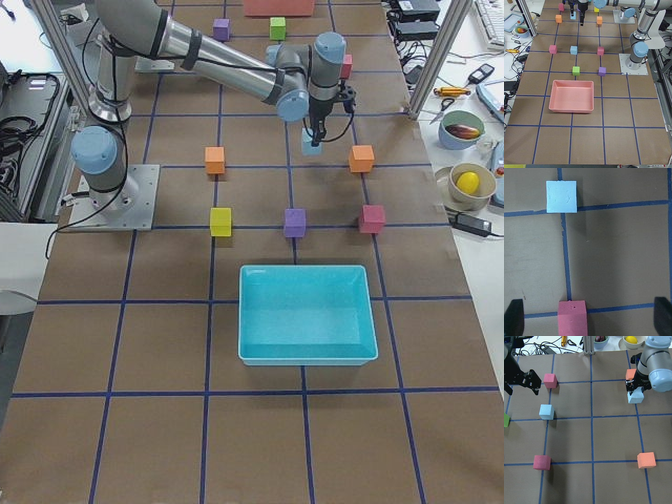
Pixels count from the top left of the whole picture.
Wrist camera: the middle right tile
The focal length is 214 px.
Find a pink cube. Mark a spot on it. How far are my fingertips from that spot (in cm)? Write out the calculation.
Where the fingertips would meet: at (587, 302), depth ≈ 16.0 cm
Pink cube: at (572, 317), depth ≈ 43.7 cm
Forward = object depth − fingertip depth = 43.7 − 16.0 = 27.7 cm
Right of the fingertips ≈ -0.9 cm
Down from the fingertips ≈ 13.0 cm
Distance = √(forward² + right² + down²) = √(27.7² + (-0.9)² + 13.0²) = 30.6 cm
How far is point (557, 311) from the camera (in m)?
0.498
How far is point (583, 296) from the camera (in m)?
0.495
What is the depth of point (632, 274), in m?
0.492
